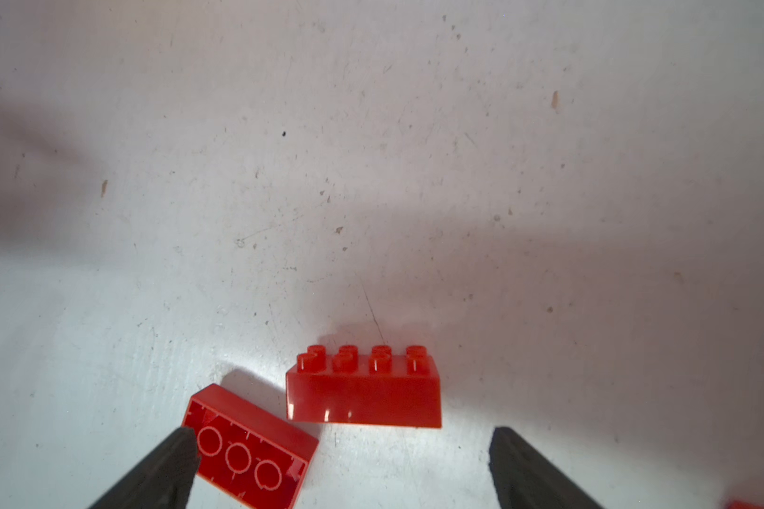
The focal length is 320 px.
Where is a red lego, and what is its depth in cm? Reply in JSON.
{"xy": [255, 450], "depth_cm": 14.9}
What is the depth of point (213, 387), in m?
0.17
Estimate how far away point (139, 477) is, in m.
0.07
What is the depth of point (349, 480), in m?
0.16
